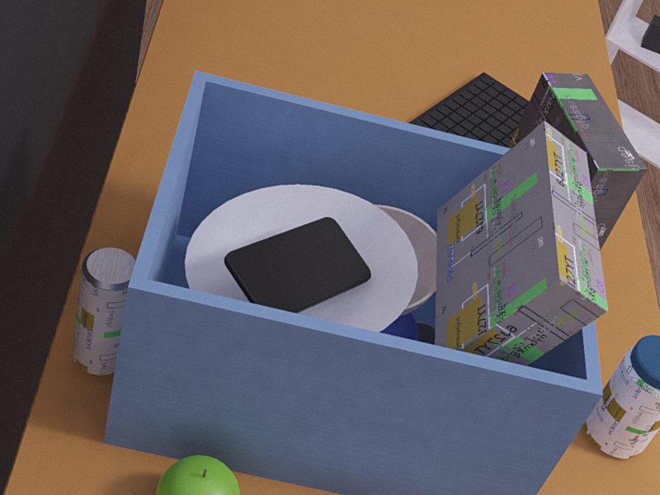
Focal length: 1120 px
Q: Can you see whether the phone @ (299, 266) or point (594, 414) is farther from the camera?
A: point (594, 414)
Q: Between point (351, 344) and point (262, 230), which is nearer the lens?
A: point (351, 344)
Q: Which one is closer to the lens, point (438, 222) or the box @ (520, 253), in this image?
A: the box @ (520, 253)
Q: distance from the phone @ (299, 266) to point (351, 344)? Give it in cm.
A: 12 cm
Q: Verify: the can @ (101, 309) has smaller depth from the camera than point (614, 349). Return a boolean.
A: true
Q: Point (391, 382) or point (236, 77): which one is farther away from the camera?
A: point (236, 77)
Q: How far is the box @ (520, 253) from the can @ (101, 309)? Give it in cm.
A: 38 cm
